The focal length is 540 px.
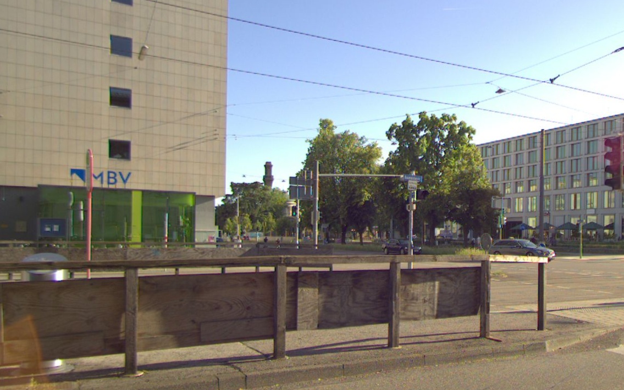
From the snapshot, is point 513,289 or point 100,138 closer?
point 513,289

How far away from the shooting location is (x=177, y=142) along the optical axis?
3963 cm

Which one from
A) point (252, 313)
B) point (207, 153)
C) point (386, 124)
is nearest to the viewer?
point (252, 313)

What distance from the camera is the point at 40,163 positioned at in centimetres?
3655

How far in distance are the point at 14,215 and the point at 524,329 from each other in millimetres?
35707

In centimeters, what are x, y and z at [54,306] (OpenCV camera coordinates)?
(-224, 96, 513)

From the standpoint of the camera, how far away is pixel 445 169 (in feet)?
196

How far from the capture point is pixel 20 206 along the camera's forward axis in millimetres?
36334

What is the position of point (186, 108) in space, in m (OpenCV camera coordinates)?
(-8.55, -5.75, 40.01)

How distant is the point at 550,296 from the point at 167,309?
9.42 m

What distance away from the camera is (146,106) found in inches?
1538

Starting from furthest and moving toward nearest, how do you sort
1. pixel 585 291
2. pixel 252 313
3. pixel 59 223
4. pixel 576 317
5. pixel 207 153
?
pixel 207 153 > pixel 59 223 > pixel 585 291 > pixel 576 317 > pixel 252 313

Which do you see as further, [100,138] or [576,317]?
[100,138]

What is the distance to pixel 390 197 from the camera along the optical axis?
70.8 metres

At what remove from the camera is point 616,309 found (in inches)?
366

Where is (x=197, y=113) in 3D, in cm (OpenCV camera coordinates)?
(-788, -550, 4029)

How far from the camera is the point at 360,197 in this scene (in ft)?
261

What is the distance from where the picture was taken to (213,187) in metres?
40.4

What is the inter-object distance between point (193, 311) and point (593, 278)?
50.7 ft

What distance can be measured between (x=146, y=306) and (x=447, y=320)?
15.3 ft

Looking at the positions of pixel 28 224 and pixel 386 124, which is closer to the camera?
pixel 28 224

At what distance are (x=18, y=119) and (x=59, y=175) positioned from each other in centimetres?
382

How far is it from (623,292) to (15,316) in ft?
41.8
